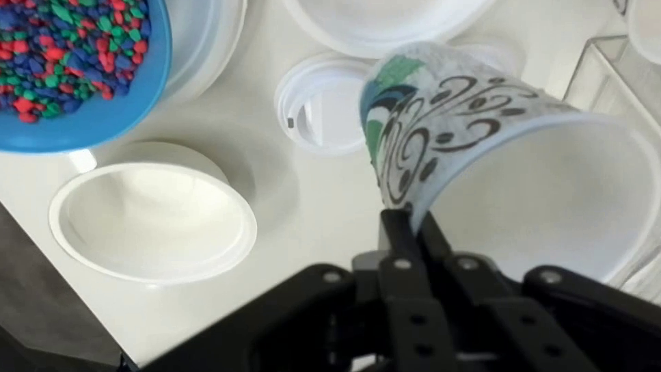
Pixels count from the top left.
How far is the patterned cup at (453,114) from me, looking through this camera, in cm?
17.1 centimetres.
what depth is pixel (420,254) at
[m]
Depth: 0.142 metres.
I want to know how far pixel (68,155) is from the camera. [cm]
It's roughly 39.2 centimetres from the lens.
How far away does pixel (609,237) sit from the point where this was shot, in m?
Maybe 0.190 metres.
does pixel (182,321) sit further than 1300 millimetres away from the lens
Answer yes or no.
no
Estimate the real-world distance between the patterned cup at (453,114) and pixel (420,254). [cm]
5.5 centimetres
